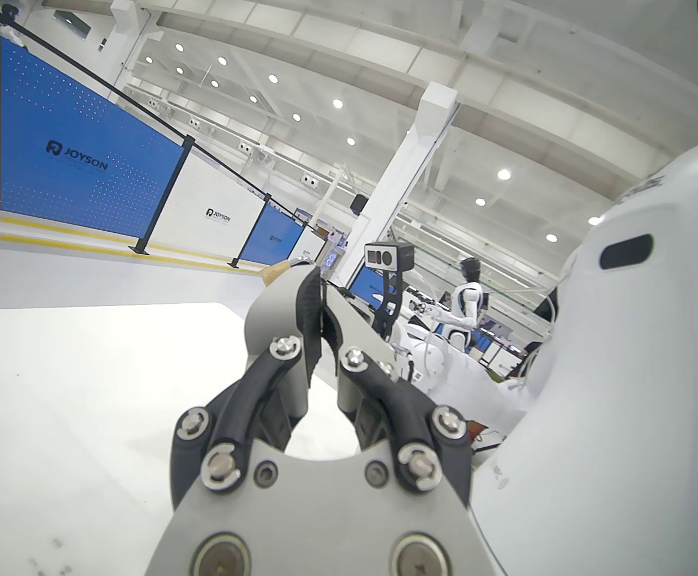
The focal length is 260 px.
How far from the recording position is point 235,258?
3.74 m

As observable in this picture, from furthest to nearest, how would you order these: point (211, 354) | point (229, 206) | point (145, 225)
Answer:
point (229, 206), point (145, 225), point (211, 354)

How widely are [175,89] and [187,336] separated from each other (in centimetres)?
976.3

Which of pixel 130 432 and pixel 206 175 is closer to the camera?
pixel 130 432

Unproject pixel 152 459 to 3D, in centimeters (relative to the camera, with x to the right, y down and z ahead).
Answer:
(-22.9, 21.6, 31.9)

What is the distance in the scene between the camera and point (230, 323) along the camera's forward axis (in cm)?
77.7

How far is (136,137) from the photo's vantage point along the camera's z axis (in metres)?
1.86

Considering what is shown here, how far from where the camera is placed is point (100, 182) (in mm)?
1805

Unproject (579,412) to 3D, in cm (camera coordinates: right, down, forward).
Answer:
(19.8, 9.6, 19.3)

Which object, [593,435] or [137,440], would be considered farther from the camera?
[137,440]

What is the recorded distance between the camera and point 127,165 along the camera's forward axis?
74.99 inches

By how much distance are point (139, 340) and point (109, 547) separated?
0.36 meters

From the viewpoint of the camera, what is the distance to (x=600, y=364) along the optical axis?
0.637 feet

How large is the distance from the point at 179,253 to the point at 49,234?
122.3 cm

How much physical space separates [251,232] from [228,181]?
0.93 metres

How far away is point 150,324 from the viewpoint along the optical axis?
56.6cm

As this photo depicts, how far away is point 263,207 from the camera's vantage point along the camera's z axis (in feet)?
11.87

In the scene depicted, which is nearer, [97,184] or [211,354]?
[211,354]

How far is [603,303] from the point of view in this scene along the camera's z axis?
0.21 m

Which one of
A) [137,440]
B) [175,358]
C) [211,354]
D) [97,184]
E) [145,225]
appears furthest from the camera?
[145,225]

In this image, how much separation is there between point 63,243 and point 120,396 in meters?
2.07

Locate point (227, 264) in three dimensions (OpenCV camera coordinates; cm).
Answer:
(-140.7, -36.3, 356.5)
